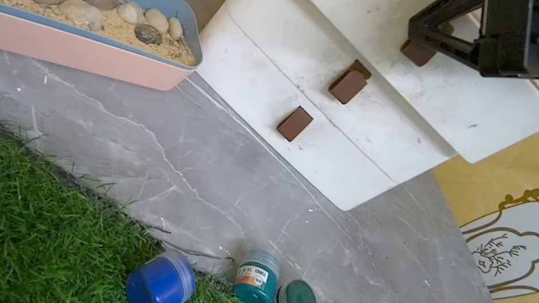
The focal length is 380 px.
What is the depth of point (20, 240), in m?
0.229
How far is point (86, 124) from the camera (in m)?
0.310
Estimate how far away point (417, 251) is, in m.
0.529
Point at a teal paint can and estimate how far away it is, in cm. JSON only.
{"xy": [257, 273], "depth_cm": 30.2}
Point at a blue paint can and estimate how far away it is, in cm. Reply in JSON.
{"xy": [162, 282], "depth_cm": 24.1}
